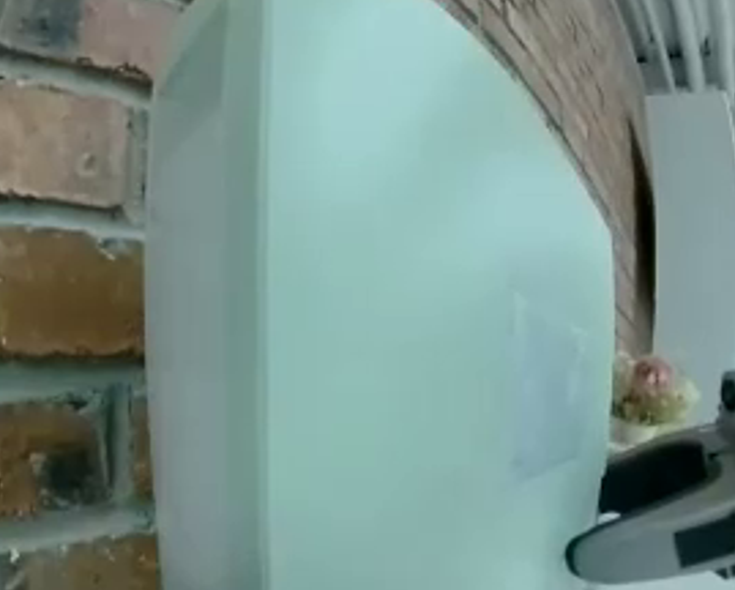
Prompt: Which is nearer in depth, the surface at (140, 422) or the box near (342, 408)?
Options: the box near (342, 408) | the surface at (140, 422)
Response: the box near (342, 408)

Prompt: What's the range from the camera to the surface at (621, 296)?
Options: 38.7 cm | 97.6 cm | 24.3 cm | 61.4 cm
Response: 97.6 cm

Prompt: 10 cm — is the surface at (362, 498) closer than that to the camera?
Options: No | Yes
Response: Yes

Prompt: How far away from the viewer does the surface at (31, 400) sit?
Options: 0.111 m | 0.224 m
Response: 0.111 m

